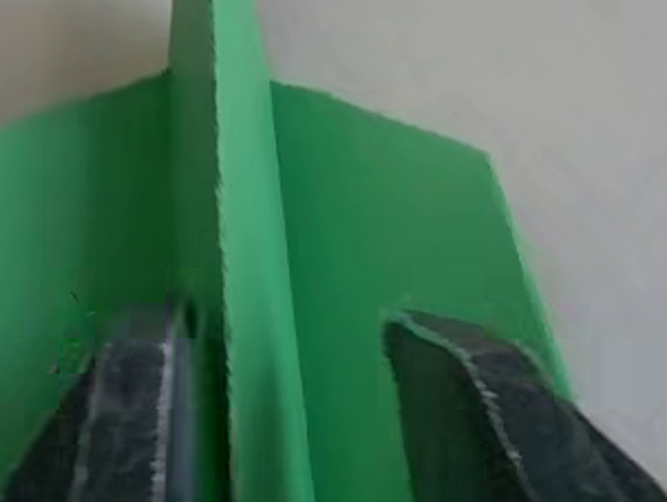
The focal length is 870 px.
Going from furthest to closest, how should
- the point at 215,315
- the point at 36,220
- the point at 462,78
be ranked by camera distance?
1. the point at 462,78
2. the point at 36,220
3. the point at 215,315

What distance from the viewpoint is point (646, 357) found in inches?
5.37

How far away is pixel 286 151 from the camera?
14.5cm

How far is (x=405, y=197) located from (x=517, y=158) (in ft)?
0.094

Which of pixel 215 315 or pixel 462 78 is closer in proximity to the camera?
pixel 215 315

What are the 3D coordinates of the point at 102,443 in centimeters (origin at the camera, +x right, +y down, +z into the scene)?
(-1.8, 1.5, 6.7)

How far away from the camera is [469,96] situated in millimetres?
167

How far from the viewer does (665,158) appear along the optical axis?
0.161 meters

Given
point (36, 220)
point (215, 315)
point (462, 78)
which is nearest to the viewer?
point (215, 315)

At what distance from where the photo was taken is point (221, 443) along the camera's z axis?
84 millimetres

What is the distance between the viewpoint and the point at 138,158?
13.5 cm

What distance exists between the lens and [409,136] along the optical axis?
154mm

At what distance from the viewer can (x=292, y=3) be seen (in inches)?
6.91

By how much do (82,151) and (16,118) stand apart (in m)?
0.029

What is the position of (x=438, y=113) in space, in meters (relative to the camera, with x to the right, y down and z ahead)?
(0.019, -0.026, 0.163)

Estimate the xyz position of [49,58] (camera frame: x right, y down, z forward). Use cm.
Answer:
(-5.7, -3.8, 16.6)

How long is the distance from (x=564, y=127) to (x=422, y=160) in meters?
0.032

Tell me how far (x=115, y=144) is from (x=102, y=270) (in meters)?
0.025

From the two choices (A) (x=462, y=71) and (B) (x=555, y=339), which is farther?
(A) (x=462, y=71)

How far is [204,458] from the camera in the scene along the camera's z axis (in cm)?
7.7

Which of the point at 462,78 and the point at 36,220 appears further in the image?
the point at 462,78

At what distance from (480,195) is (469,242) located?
0.012m
